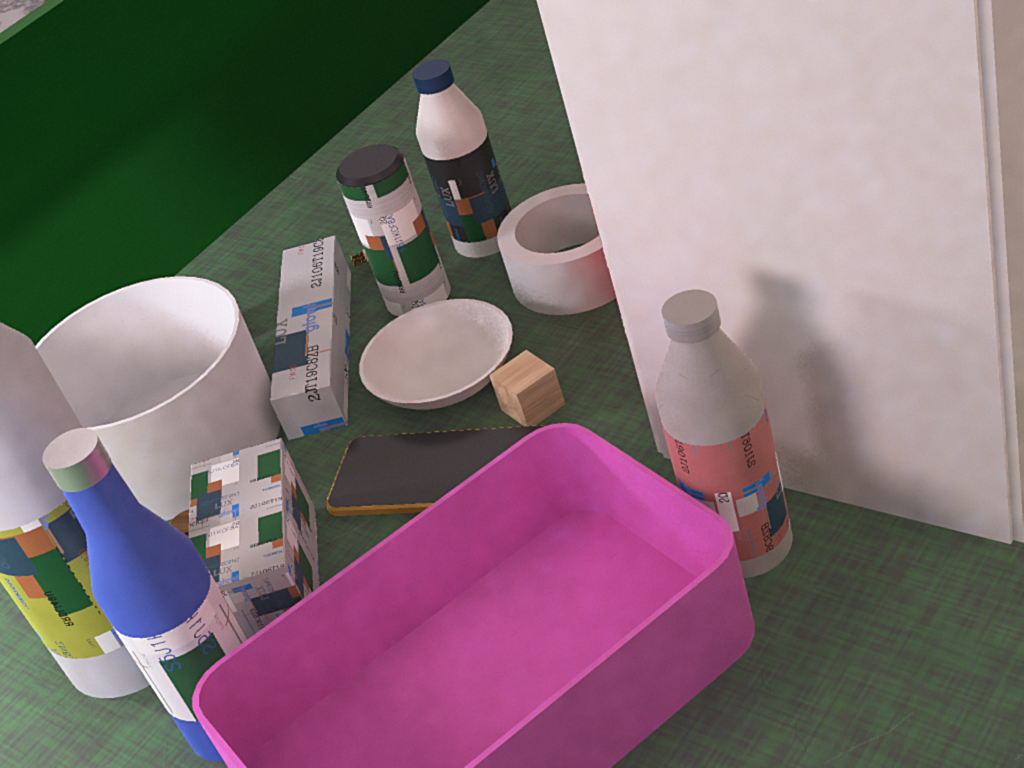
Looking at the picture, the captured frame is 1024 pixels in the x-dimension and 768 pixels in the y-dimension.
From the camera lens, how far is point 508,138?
1.357 meters

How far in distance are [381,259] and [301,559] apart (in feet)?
0.929

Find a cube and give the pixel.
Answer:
(527,389)

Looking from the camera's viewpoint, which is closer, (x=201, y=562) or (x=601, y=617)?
(x=201, y=562)

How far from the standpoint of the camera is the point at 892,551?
882 mm

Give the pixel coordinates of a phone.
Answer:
(413, 468)

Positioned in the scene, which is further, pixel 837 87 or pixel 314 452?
pixel 314 452

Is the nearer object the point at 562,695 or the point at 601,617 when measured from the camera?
the point at 562,695

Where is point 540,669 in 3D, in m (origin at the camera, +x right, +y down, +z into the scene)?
(0.017, 0.167, 0.879)

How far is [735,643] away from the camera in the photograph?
843 millimetres

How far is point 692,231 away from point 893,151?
0.466ft

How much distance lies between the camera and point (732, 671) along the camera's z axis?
846 millimetres

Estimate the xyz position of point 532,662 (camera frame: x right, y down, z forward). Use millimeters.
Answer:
(12, 164, 884)

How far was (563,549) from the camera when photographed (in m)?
0.947

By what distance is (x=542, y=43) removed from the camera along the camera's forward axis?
148.0 cm

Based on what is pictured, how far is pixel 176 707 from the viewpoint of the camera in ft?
2.828

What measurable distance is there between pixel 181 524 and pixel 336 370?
17.2 cm

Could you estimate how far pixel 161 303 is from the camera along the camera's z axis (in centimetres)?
115.3

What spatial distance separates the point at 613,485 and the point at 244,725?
26.2cm
